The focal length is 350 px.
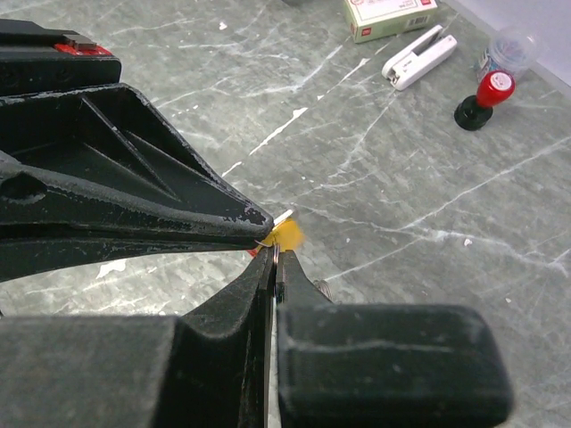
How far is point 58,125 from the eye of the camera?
0.11 m

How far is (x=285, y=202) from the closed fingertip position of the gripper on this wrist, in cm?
27.6

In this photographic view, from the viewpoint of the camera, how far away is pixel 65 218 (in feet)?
0.32

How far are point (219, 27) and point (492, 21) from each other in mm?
394

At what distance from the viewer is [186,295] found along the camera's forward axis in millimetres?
394

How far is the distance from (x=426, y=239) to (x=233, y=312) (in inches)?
14.68

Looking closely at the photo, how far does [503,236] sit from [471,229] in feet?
0.13

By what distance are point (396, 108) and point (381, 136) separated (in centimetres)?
4.8

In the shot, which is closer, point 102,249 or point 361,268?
point 102,249

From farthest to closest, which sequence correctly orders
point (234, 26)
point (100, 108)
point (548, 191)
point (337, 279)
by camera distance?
1. point (234, 26)
2. point (548, 191)
3. point (337, 279)
4. point (100, 108)

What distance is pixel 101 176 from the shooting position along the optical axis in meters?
0.11

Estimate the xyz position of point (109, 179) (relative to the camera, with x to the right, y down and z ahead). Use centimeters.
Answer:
(-6.0, -1.0, 11.4)

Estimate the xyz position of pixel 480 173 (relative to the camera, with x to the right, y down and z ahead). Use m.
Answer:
(0.235, -0.048, 0.435)

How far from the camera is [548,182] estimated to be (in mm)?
431

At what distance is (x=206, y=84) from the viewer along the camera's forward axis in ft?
1.55

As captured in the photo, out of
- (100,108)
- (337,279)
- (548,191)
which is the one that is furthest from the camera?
(548,191)

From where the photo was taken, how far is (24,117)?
0.335ft

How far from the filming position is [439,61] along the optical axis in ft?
1.53

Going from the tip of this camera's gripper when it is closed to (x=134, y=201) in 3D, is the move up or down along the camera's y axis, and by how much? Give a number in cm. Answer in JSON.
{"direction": "up", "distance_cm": 2.0}

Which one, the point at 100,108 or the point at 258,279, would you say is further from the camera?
the point at 100,108

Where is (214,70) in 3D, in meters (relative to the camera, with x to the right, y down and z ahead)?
(-0.106, -0.192, 0.477)

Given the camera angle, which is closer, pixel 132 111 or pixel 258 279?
pixel 258 279

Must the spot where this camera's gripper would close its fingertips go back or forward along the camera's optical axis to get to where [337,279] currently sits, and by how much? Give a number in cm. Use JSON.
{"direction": "forward", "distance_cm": 24.9}

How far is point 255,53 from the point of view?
1.590 ft

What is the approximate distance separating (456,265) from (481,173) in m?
0.12

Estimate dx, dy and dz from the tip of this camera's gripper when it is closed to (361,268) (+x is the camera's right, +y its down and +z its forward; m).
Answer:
(0.083, 0.049, 0.252)

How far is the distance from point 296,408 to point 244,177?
1.354 feet
